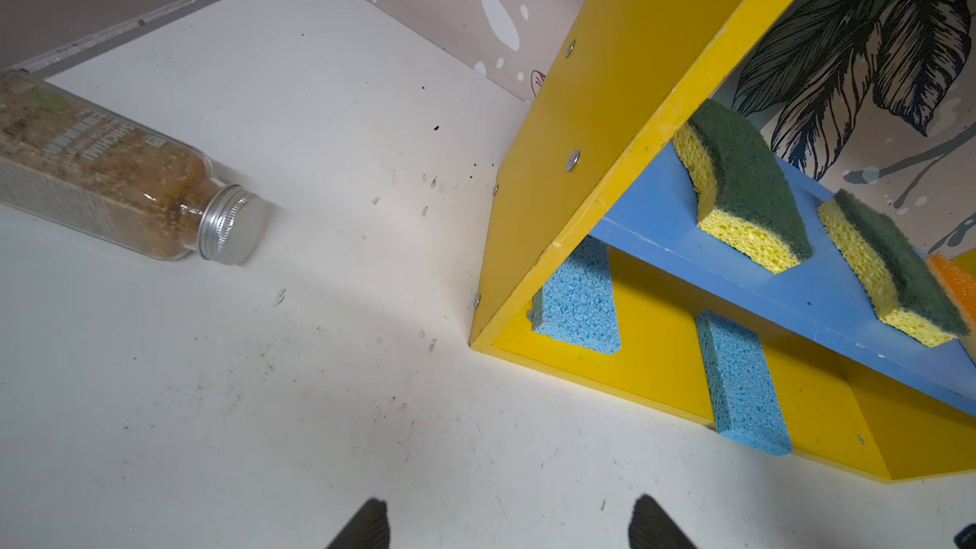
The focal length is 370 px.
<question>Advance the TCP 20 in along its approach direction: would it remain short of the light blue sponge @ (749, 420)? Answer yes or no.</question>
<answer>No</answer>
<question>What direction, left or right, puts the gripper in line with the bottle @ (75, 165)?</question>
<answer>Left</answer>
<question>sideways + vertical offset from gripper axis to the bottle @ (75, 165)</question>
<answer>Left 198 mm and up 63 mm</answer>
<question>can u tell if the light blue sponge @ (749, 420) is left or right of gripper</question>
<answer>Right</answer>
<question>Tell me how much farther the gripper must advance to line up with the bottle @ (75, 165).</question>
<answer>121 mm</answer>
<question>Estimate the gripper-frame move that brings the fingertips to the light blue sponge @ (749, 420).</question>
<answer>Right 218 mm, down 149 mm and forward 186 mm</answer>
